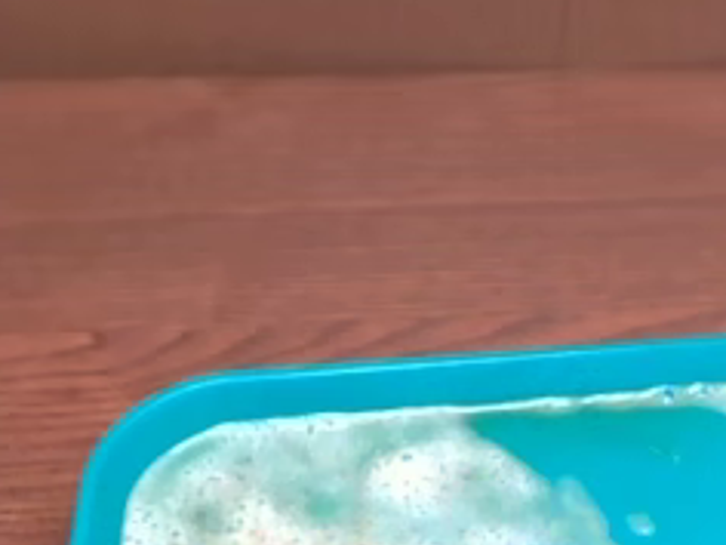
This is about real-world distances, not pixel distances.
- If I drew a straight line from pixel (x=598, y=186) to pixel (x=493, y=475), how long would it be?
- The distance of pixel (x=598, y=186) from pixel (x=493, y=475) is about 8.4 inches.
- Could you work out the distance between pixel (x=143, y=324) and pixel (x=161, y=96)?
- The vector from pixel (x=143, y=324) to pixel (x=161, y=96) has a length of 8.6 inches.
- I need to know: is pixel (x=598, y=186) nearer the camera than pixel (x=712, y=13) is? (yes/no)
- Yes.
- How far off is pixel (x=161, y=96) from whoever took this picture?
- From the lens, pixel (x=161, y=96) is about 23.0 inches away.
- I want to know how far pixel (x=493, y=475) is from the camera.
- The distance between the lens and pixel (x=493, y=475) is 13.0 inches.
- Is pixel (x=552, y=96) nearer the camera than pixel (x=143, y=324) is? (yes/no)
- No.
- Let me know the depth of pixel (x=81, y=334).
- Along the camera's viewing axis, pixel (x=81, y=334) is 15.9 inches out.
